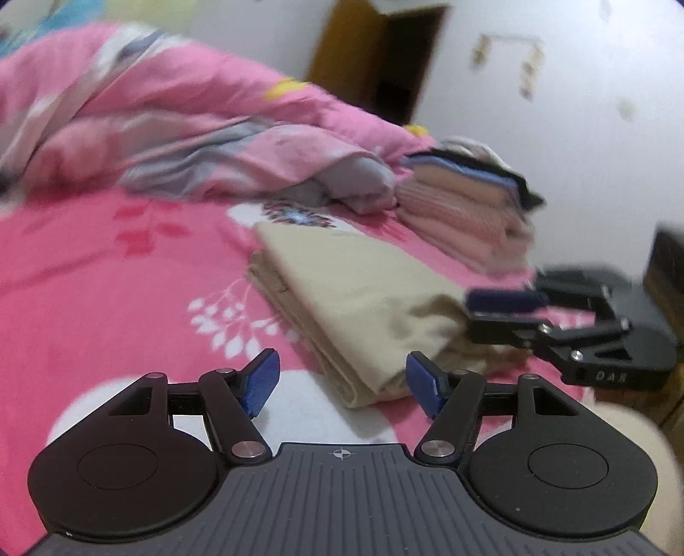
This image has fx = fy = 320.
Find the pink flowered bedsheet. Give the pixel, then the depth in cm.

(107, 291), 21 centimetres

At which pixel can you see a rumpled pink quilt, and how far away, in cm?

(171, 107), 41 centimetres

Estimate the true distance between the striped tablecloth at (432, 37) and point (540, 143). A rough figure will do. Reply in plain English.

This photo doesn't show any striped tablecloth.

